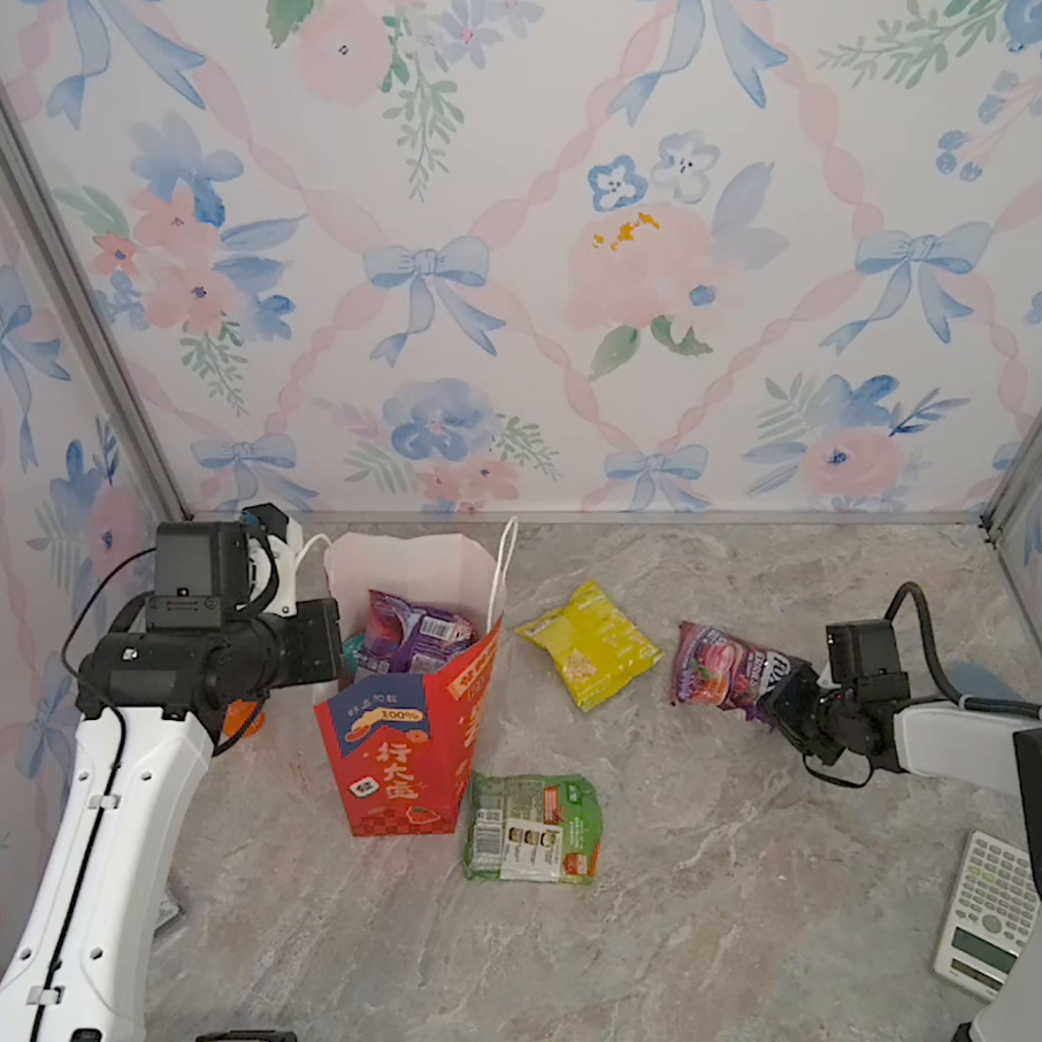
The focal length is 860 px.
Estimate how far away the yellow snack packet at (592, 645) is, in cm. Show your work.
True size ≈ 12.7 cm
Endpoints: (558, 606), (625, 684)
Size in pixels = √((625 − 558)² + (684 − 606)²) = 103 px
Distance = focal length × true size / size in pixels = 860 × 12.7 / 103 = 106.0 cm
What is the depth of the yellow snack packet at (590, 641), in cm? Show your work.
True size ≈ 11.3 cm
Endpoints: (557, 669), (623, 613)
Size in pixels = √((623 − 557)² + (669 − 613)²) = 87 px
Distance = focal length × true size / size in pixels = 860 × 11.3 / 87 = 111.7 cm
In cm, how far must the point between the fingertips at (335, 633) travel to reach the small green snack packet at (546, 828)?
32.8
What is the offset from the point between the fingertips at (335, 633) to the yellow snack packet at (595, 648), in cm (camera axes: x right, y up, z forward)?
25.5, -2.7, 27.6
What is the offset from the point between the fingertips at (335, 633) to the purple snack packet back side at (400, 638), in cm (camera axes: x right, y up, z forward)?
4.6, -0.8, 8.5
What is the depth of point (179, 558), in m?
0.564
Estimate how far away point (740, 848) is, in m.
0.923
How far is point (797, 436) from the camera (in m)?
1.167
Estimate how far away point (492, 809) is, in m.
0.939
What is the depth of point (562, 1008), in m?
0.824
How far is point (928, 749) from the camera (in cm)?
69.6
